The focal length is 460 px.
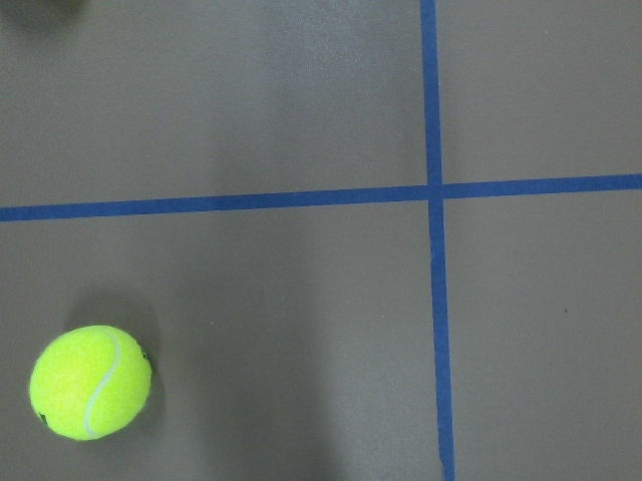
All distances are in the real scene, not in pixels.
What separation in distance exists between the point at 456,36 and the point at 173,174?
0.714ft

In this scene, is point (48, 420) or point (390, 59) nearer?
point (48, 420)

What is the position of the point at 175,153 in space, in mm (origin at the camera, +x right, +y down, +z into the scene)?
(-103, -60, 325)

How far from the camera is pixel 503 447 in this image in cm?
31.8

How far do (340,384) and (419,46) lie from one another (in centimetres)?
23.9

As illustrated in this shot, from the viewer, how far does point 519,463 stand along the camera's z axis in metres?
0.32

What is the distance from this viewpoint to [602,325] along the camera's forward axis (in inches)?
12.36

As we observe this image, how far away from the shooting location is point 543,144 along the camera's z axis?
314 millimetres

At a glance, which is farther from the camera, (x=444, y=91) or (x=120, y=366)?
(x=444, y=91)

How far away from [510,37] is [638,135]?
0.358 ft

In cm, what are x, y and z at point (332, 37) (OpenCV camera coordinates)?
(0.8, -13.9, 31.9)

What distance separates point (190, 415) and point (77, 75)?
254 millimetres

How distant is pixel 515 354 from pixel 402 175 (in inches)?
5.69

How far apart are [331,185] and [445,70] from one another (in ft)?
0.36

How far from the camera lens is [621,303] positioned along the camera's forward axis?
313mm

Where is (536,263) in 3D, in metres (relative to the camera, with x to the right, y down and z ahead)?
(0.146, 0.017, 0.315)

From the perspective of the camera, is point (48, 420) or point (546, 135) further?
point (546, 135)

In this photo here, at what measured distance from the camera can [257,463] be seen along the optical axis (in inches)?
12.82

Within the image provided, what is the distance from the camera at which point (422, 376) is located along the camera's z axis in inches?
12.60

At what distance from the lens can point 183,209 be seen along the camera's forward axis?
325 mm

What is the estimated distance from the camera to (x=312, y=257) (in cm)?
32.2
